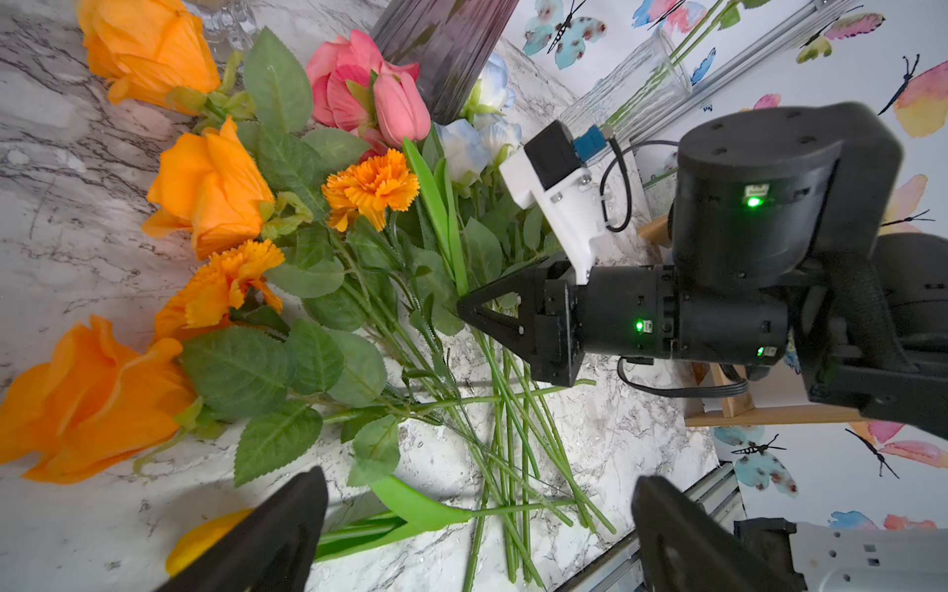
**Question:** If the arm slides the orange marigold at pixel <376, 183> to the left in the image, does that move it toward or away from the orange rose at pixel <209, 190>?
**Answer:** toward

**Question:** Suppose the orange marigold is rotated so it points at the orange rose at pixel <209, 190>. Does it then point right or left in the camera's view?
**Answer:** left

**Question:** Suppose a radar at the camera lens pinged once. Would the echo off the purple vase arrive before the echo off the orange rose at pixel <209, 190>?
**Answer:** no

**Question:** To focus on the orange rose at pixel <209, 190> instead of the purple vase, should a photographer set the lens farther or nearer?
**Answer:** nearer

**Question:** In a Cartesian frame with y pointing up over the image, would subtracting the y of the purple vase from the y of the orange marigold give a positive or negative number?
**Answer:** negative

